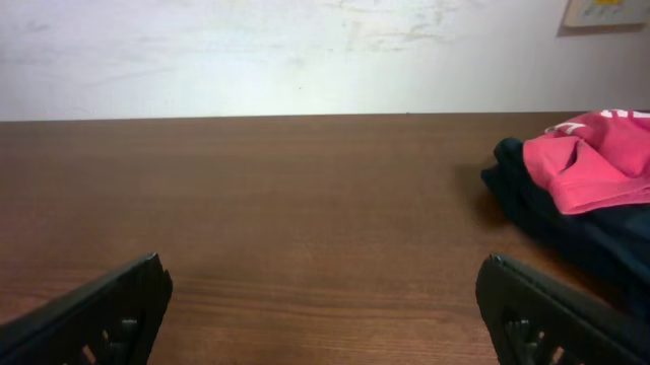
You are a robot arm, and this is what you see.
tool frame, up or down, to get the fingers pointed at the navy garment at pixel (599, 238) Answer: Down
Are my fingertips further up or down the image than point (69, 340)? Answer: Up
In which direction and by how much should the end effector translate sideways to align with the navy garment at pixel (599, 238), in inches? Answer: Right 8.9 in
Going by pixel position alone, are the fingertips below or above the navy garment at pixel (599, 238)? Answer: Below
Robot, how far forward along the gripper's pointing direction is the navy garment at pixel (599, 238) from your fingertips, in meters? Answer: 0.153 m
